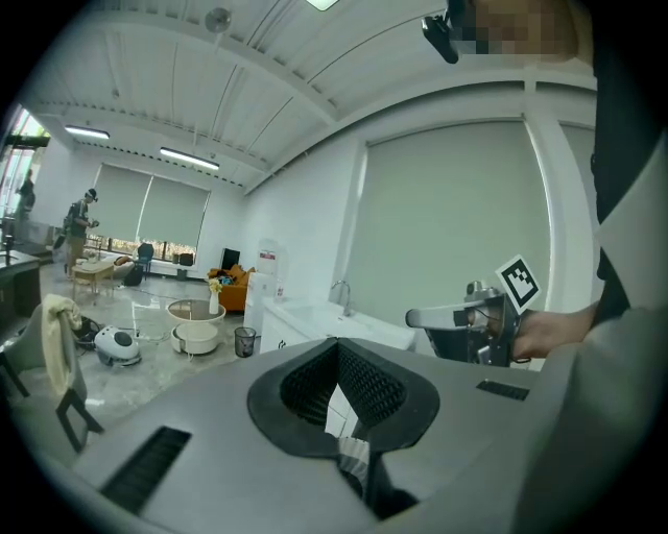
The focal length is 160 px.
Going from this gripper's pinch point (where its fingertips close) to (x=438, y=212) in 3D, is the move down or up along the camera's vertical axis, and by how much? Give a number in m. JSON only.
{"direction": "up", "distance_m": 0.451}

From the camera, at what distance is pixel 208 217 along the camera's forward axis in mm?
3655

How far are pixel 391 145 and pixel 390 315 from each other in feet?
5.521

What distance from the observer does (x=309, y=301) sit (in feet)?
4.631

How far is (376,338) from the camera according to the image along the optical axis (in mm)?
945

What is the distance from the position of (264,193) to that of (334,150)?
2.213 m

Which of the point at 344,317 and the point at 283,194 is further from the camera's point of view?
the point at 283,194

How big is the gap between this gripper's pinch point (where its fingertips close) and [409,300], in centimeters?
115.7

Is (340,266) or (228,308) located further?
(228,308)

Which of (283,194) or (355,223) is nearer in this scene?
(355,223)

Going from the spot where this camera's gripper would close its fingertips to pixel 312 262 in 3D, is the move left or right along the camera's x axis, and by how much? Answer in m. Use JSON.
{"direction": "left", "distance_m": 0.258}

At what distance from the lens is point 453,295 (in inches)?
35.86

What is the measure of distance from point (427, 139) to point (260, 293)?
257.5 centimetres

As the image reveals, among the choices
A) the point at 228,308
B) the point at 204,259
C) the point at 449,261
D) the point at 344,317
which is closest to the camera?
the point at 449,261

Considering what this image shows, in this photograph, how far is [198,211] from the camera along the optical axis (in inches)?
136.19

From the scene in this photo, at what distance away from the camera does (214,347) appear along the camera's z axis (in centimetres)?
134.0

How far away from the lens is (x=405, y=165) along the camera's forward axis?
1.263 m

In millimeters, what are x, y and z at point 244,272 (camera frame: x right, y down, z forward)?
(-1829, 166, 2902)

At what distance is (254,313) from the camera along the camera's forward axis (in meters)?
1.905

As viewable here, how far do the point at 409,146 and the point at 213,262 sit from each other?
5.134 meters

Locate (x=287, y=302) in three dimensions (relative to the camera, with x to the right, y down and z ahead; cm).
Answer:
(-40.9, 32.6, 127.8)

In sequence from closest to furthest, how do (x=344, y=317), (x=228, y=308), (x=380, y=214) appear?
(x=344, y=317), (x=380, y=214), (x=228, y=308)

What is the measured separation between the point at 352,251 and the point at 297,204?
3.681 ft

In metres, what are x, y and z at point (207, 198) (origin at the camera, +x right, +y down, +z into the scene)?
(-3.653, -1.871, 3.548)

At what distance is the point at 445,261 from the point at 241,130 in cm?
324.3

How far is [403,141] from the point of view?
1295 millimetres

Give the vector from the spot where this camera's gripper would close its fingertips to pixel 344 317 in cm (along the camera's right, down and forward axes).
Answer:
(6.1, 36.0, 107.4)
